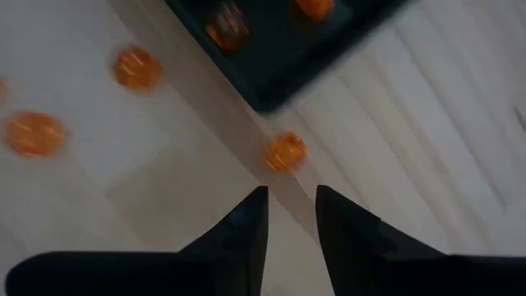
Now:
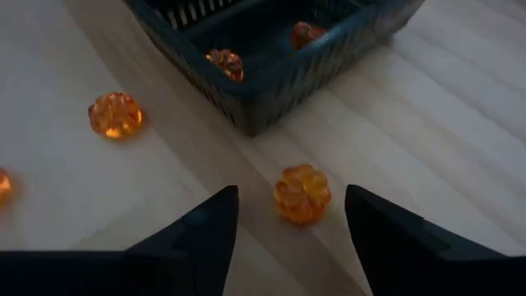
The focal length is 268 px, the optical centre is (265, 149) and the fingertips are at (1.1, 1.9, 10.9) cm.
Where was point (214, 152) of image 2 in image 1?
[224, 109]
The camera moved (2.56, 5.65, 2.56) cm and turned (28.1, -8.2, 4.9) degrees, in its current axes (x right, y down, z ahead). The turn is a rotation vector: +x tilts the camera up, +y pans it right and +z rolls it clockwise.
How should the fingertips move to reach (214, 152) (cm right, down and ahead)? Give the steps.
Same point in image 1: (224, 109)
Lens distortion: small
Corrected for the turn = (224, 109) rotated by (-28.1, 8.2, -4.9) degrees = (265, 246)
Disparity in y = 246 - 152 = 94 px
Pixels from centre = 246 - 149 = 97 px
Depth = (focal length · move down - pixels from centre · move ahead) / disparity = (268 · 5.65 - 97 · 2.56) / 94 = (1514.2 - 248.32) / 94 = 1265.88 / 94 = 13.5 cm
Right of the camera = (x - centre x) · depth / focal length = (214 - 265) · 13.5 / 268 = -2.6 cm
Down from the camera = (y - centre y) · depth / focal length = (152 - 149) · 13.5 / 268 = 0.2 cm
Offset = (right, down, depth) - fingertips = (-2.6, 0.2, 13.5) - (1.1, 1.9, 10.9) = (-3.7, -1.7, 2.6) cm
Between the fingers? no
